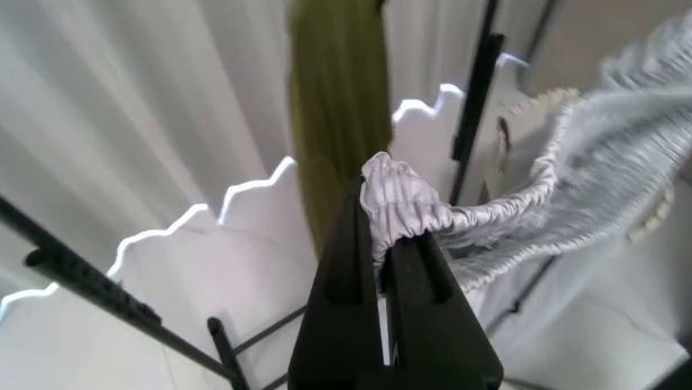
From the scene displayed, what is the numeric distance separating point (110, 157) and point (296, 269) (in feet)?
2.106

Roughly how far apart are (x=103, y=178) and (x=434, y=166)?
1.133 meters

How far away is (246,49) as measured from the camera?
40.97 inches

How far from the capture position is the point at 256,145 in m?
1.276

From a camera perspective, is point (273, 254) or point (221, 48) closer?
point (221, 48)

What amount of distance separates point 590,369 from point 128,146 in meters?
1.402

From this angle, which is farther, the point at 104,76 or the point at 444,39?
the point at 444,39

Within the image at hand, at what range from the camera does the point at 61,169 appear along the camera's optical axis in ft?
3.253

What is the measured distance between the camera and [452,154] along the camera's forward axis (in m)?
0.839

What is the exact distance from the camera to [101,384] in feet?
3.289

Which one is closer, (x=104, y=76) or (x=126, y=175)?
(x=104, y=76)

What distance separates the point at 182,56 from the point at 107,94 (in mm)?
216

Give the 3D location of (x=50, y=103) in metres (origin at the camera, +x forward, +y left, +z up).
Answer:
(0.866, 0.716, 0.221)

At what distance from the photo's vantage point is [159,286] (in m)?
1.180

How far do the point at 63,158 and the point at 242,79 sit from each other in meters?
0.533

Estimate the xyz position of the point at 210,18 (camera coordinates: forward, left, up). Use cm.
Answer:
(93.0, 34.8, 45.2)

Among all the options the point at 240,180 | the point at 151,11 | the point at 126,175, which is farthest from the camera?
the point at 240,180

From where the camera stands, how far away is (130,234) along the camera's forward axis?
1265 millimetres

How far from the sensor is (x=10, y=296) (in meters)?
1.155

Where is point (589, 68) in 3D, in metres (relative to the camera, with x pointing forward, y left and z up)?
(1.383, -0.917, 0.476)

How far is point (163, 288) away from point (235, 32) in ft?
2.699

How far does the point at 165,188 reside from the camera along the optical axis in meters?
1.217

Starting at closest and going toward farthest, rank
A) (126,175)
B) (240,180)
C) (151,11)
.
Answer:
(151,11), (126,175), (240,180)
